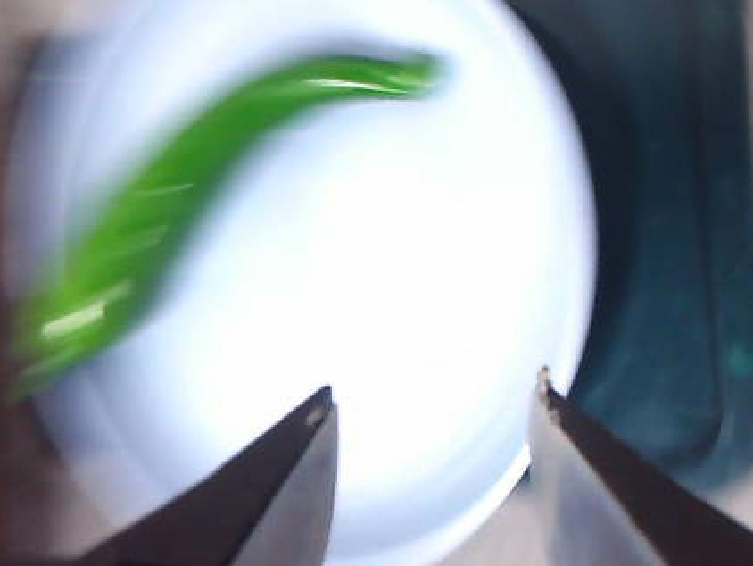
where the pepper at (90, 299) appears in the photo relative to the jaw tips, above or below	above
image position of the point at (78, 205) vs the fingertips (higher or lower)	higher
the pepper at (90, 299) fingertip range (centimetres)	17
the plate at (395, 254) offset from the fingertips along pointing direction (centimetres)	11
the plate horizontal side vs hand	left
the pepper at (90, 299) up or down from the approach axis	down
